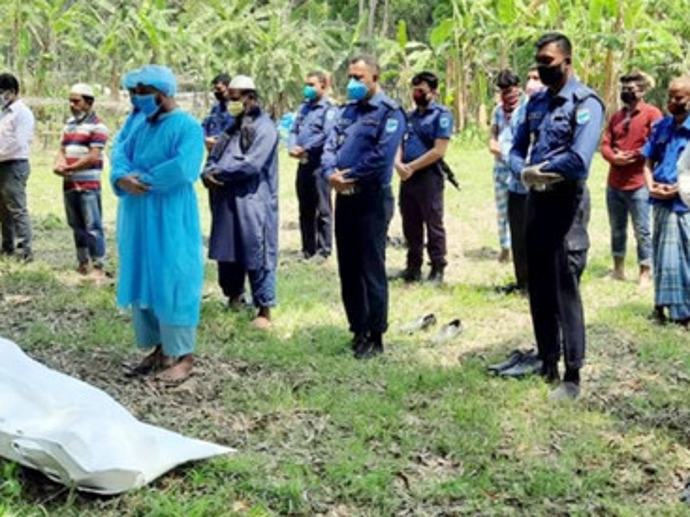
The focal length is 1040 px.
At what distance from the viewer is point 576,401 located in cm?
516

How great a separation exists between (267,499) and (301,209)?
5.76 meters

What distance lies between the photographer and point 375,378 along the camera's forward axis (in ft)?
18.7

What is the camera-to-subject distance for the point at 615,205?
7.94 m

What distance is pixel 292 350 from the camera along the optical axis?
6226 millimetres

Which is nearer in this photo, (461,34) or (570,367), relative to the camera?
(570,367)

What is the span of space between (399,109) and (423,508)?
2692 mm

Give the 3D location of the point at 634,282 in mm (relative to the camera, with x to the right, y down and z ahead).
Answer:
(2265, 191, 8142)

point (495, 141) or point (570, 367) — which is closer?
point (570, 367)

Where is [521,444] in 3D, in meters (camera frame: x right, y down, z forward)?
(0.78, 0.83, 4.61)

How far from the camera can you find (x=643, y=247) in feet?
26.3

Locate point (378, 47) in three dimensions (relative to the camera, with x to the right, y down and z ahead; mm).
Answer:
(762, -4750, 23376)

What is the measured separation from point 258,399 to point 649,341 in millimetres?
2566

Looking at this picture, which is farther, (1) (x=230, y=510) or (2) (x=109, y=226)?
(2) (x=109, y=226)

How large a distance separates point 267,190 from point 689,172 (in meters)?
3.11

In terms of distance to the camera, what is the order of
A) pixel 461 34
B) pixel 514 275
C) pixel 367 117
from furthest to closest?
pixel 461 34
pixel 514 275
pixel 367 117

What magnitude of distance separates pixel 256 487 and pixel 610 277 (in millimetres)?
5032

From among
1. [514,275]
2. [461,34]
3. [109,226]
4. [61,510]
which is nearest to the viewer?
[61,510]

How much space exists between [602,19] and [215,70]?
26.7ft

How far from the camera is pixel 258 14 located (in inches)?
871

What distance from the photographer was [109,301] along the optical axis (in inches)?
297

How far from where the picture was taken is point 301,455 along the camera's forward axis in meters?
4.52

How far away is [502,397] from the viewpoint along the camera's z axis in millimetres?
5253
